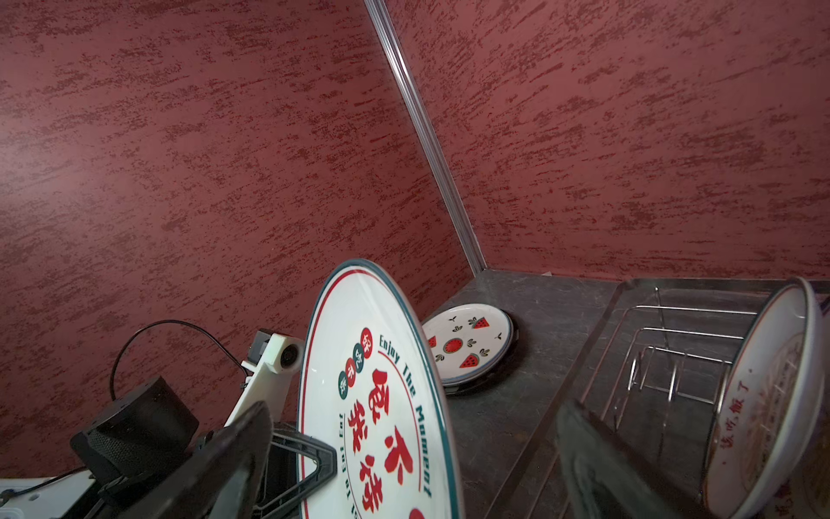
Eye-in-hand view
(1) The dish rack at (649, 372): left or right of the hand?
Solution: right
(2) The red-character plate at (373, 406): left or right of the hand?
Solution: left
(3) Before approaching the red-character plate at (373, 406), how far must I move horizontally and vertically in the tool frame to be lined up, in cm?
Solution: 2.0 left / 6.8 down
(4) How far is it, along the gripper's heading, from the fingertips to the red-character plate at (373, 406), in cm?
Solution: 5.6
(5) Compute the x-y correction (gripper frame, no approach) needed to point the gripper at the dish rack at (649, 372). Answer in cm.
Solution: 31.5 right / 21.2 down
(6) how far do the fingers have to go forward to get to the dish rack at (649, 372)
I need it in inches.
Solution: 8.1
